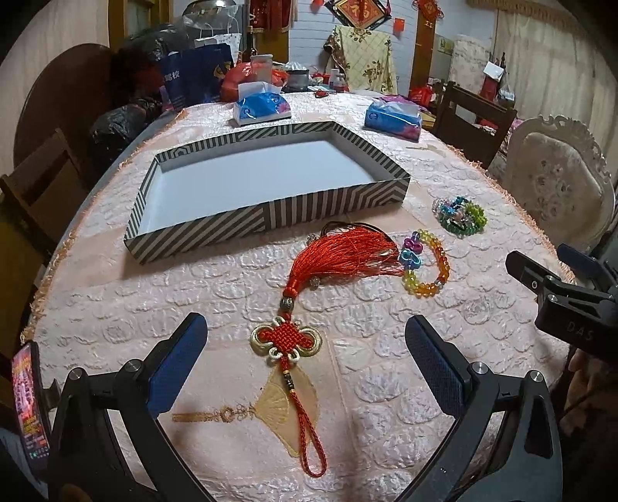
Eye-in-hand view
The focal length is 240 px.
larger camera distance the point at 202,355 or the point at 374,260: point at 374,260
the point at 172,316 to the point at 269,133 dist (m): 0.328
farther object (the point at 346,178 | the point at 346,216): point at 346,178
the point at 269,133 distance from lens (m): 0.369
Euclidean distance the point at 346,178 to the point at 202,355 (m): 0.275
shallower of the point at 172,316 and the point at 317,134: point at 172,316
